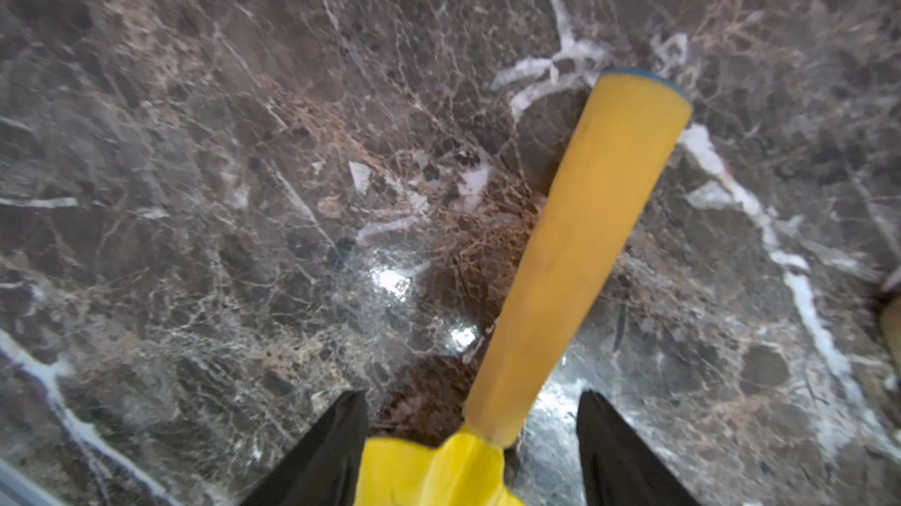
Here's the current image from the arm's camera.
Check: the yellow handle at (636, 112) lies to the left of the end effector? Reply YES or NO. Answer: NO
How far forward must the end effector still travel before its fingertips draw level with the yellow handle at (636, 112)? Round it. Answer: 2cm
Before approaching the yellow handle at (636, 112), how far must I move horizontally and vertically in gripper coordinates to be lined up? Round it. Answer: 4cm to the right, 7cm up
